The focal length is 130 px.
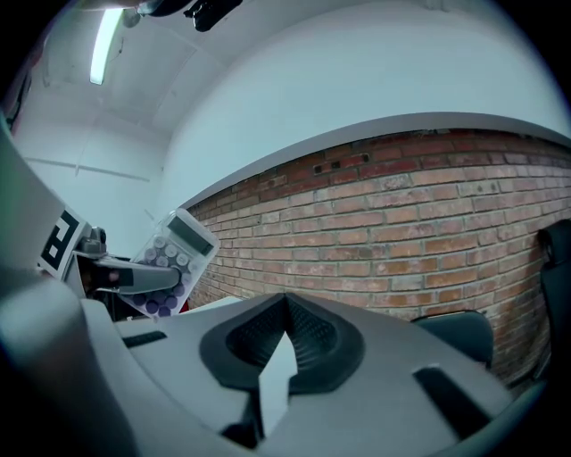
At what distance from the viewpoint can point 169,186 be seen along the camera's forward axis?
49.31 inches

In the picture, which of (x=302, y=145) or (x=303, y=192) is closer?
(x=302, y=145)

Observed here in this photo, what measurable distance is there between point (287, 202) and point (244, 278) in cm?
48.5

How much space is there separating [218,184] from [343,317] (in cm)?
81.9

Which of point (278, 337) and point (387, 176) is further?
point (387, 176)

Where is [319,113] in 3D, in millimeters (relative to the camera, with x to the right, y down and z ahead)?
(118, -395, 381)

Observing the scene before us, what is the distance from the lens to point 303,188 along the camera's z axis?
56.0cm

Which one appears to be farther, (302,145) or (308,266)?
(308,266)

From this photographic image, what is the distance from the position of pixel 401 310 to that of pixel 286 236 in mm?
526

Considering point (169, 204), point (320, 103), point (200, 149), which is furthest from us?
point (169, 204)

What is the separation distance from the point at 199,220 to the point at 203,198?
24.2 cm

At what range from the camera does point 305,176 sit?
1.828 feet

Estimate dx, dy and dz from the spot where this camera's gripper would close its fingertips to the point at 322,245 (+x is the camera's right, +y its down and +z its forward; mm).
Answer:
(147, 16, 399)

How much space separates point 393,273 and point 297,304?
0.460 meters

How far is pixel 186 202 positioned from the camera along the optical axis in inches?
35.98

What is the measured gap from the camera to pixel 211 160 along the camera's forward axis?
722 millimetres

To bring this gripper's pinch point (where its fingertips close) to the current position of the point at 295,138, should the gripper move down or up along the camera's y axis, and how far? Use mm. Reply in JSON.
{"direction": "up", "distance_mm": 366}

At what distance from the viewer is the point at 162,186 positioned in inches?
59.65

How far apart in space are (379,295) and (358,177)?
1.417 ft

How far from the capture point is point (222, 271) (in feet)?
2.699

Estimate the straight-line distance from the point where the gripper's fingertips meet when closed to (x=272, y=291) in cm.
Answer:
56.7

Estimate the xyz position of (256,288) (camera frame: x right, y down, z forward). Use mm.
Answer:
(-155, 323, 661)

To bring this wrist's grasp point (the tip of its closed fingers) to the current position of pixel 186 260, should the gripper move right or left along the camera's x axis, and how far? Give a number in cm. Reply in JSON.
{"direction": "left", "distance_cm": 13.1}

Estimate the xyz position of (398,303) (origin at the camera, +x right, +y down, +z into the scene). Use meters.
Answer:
(0.384, 0.260, 0.345)

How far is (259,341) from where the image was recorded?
71 mm

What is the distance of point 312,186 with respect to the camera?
538mm

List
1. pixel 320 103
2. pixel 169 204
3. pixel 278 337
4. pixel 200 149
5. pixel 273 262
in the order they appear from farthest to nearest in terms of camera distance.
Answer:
pixel 169 204 > pixel 200 149 > pixel 273 262 > pixel 320 103 > pixel 278 337
